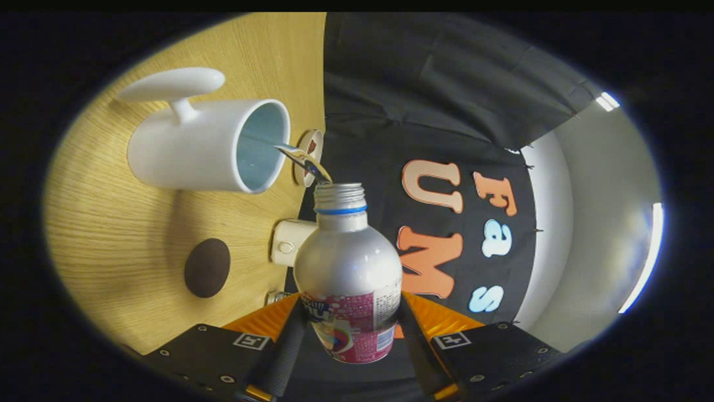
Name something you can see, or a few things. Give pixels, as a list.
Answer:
- thin stream (298, 160)
- tabletop (119, 238)

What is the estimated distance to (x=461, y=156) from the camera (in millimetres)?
970

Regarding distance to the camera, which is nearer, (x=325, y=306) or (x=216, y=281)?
(x=325, y=306)

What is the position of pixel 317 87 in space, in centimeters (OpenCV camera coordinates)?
(-10.6, -37.9, 52.7)

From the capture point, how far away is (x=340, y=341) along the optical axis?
0.341 ft

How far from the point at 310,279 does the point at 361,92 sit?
39.15 inches

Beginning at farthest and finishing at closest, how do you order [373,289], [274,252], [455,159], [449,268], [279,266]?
[455,159] → [449,268] → [279,266] → [274,252] → [373,289]

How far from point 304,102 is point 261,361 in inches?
21.73

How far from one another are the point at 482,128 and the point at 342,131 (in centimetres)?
76.4

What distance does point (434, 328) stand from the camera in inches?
3.30

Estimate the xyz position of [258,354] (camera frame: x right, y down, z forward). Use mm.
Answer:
(-38, 66, 54)

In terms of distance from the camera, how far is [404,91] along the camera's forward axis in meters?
0.847

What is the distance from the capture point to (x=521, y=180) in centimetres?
98.5

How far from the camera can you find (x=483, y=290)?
2.542 ft

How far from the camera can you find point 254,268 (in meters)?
0.383

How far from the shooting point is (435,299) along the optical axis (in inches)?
29.55

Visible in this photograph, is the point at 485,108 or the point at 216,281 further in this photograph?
the point at 485,108

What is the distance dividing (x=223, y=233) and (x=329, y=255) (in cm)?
22.6
